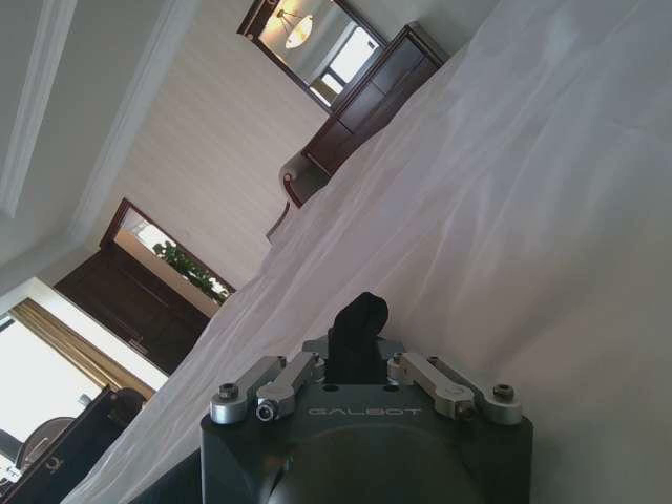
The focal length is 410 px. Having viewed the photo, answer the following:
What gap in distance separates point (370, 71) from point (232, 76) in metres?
1.34

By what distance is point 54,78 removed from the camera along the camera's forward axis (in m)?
2.76

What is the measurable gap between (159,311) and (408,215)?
197.26 inches

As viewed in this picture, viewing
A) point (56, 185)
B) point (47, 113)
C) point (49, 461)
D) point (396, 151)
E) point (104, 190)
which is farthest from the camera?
point (104, 190)

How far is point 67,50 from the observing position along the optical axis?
8.917 feet

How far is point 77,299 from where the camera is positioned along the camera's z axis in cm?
441.0

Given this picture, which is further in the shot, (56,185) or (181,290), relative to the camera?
(181,290)

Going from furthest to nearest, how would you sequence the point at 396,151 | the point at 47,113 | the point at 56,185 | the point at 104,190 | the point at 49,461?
the point at 104,190
the point at 56,185
the point at 47,113
the point at 49,461
the point at 396,151

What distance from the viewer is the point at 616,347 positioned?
10.2 cm

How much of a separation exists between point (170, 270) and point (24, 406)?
6.647ft

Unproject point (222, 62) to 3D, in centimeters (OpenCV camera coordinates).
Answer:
(-90.7, -163.2, 342.4)

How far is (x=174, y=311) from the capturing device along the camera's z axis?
16.295 feet

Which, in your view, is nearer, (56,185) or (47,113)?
(47,113)

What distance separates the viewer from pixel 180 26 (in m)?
3.34

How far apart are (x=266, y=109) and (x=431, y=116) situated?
10.582 feet

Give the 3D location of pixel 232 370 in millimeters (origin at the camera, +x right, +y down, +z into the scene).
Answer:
(-109, 127, 459)

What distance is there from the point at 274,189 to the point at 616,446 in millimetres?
3914

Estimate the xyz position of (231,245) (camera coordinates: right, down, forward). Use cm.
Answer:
(-105.2, -12.3, 438.5)

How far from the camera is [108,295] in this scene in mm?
4622

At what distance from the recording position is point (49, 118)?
3.04m

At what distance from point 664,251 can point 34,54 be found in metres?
3.51

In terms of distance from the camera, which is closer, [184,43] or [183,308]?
[184,43]

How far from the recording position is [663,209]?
0.12 m
